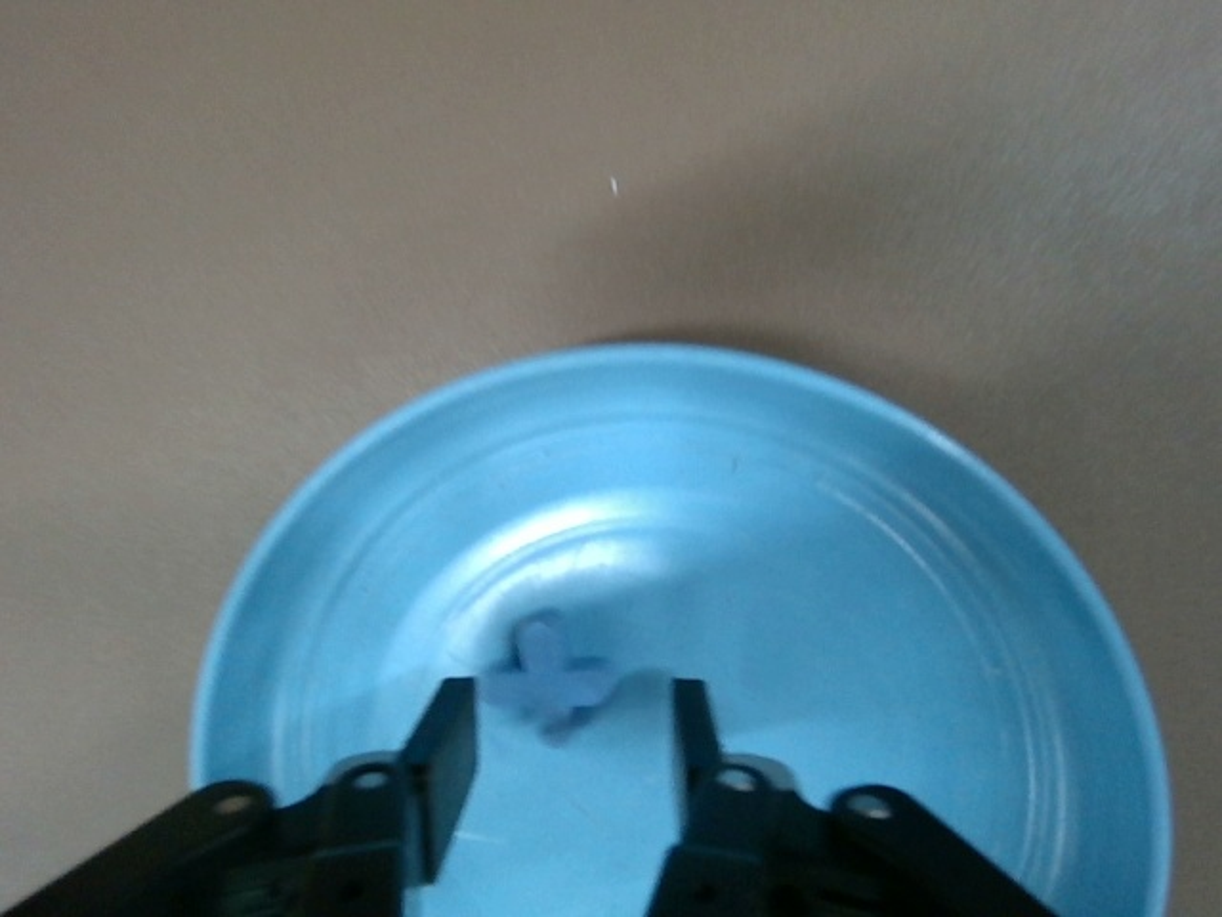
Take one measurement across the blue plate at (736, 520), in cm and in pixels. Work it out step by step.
Real span ~ 17.8 cm
Edge pixels: (216, 631), (1119, 631)
Apparent span = 1119 - 216 = 903 px
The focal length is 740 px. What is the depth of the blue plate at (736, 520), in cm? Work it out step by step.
Distance from the camera = focal length * real span / apparent span = 740 * 17.8 / 903 = 14.6 cm
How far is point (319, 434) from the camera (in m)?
0.177
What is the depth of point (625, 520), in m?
0.164
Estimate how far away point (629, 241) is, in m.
0.162
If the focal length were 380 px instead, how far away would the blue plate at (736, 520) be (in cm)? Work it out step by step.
Distance from the camera = focal length * real span / apparent span = 380 * 17.8 / 903 = 7.5 cm
